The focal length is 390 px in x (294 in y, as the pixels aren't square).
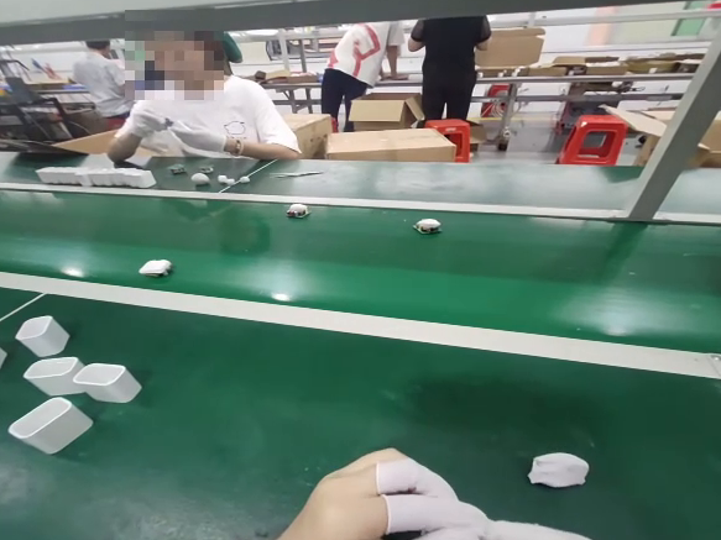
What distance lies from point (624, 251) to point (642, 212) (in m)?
0.150

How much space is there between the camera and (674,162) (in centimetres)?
63.0

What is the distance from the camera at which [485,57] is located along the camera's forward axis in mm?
2699

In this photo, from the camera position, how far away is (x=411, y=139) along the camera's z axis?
5.122ft

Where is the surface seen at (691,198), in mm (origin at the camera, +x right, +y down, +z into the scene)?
(678, -195, 821)

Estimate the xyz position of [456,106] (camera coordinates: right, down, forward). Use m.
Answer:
(0.692, -1.568, 2.867)

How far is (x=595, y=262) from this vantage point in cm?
62.4

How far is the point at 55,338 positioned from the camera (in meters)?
0.447

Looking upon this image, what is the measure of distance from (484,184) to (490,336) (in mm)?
594

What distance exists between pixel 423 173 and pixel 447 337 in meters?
0.666

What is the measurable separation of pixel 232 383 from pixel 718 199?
1.013 meters

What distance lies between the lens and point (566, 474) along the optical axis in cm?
29.9

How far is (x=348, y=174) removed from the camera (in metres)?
1.015

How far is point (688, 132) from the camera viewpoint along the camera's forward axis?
23.33 inches

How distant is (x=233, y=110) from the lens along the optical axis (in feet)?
3.775

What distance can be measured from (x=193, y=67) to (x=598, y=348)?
1.165 meters

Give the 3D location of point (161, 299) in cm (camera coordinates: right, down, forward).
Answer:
(-27.9, 5.5, 54.5)

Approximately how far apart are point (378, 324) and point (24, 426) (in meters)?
0.348
